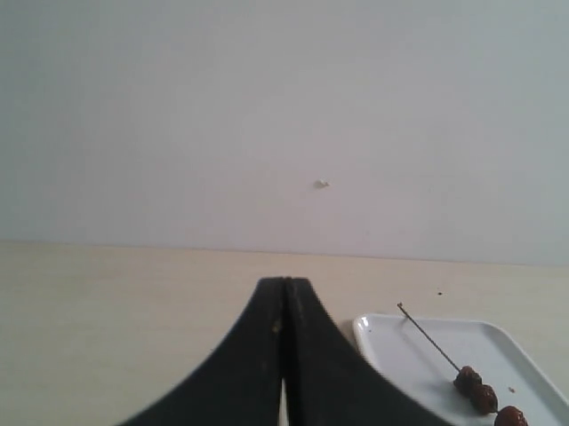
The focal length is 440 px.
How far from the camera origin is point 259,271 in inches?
26.26

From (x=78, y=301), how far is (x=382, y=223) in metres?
0.464

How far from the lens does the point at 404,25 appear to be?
633 mm

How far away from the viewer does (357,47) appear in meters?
0.637

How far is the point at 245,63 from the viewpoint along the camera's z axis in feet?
2.065

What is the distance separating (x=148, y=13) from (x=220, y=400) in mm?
625

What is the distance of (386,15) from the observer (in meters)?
0.626

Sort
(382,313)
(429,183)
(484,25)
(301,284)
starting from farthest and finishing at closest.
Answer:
(429,183), (484,25), (382,313), (301,284)

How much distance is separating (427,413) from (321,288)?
1.900 ft

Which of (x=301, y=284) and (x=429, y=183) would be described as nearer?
(x=301, y=284)

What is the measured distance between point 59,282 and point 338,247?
0.418m

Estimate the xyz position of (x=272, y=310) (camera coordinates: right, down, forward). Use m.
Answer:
(-0.002, 0.026, 0.095)

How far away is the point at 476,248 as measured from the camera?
758mm

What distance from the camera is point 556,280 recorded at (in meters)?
0.728

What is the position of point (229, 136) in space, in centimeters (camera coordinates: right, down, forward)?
(-8.1, -8.6, 66.0)

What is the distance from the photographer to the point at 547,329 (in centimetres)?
58.2

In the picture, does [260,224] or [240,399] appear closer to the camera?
[240,399]
